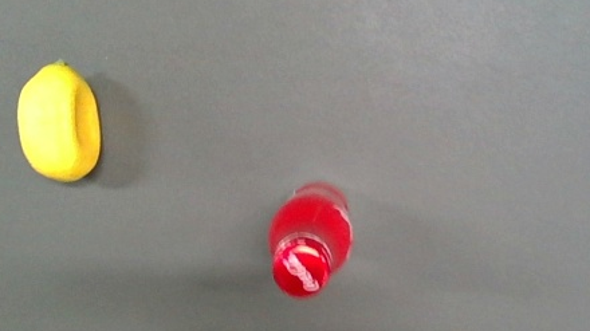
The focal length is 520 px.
1. Project the centers of the red bottle @ (x=311, y=227) and the yellow lemon onto the image's horizontal axis. Which end of the resulting interval, right or left, comes from the yellow lemon?
Left.
2. Pushing it away from the image centre, which direction does the yellow lemon go: right or left?
Left.
3. Turn the image a quarter turn anticlockwise: which of the yellow lemon or the red bottle @ (x=311, y=227) is then nearer the right-hand edge?
The red bottle.
4. Towing the cap @ (x=302, y=257) and the yellow lemon away from the lens together, is the cap @ (x=302, y=257) the trailing one?
Yes.
5. Turn the image a quarter turn anticlockwise: which of the cap @ (x=302, y=257) or the yellow lemon is then nearer the right-hand edge?
The cap.
6. Would it be wrong to call the cap @ (x=302, y=257) the smaller one compared with the yellow lemon?
No.
